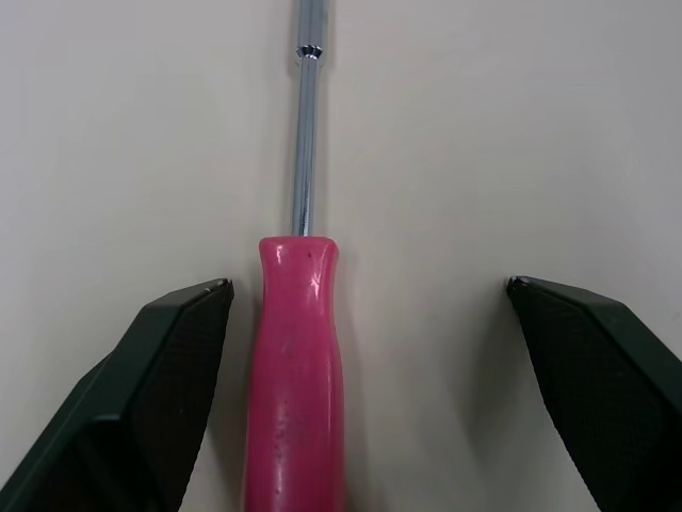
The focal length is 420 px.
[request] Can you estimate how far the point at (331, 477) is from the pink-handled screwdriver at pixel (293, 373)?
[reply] 2.0 cm.
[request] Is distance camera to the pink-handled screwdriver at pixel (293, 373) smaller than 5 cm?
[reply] No.
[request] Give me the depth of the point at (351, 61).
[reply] 11.6 cm.
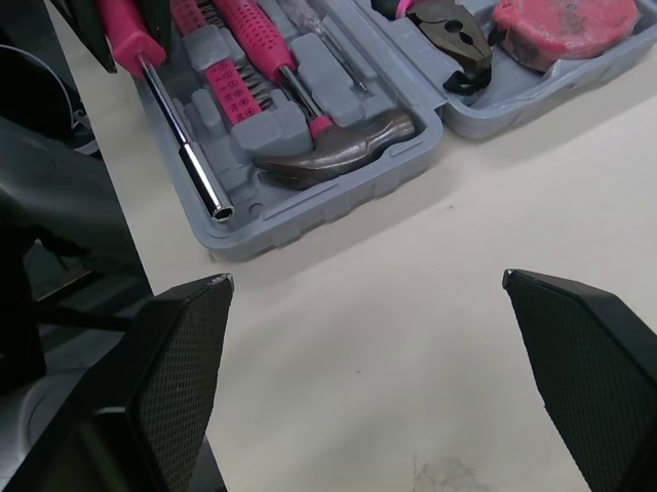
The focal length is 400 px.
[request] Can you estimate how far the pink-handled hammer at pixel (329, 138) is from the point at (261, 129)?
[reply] 3.4 cm.
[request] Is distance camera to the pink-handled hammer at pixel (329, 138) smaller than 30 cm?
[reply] Yes.
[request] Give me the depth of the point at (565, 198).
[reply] 17.8 cm.
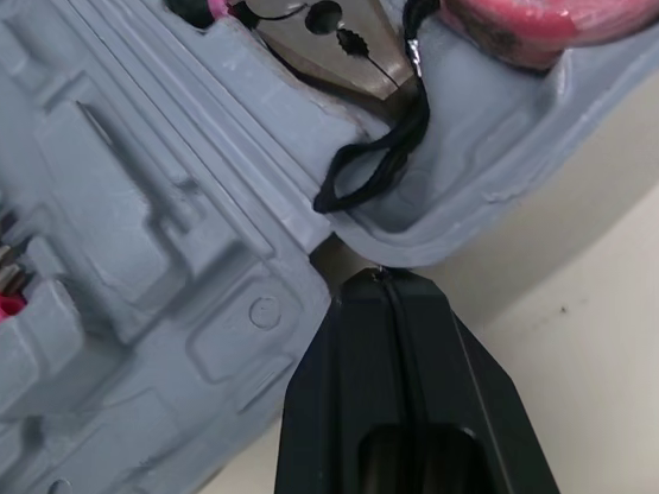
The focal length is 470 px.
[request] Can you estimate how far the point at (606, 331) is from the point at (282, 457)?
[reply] 7.4 cm.
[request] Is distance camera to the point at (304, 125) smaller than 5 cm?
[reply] No.
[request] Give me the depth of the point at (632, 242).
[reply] 9.8 cm.
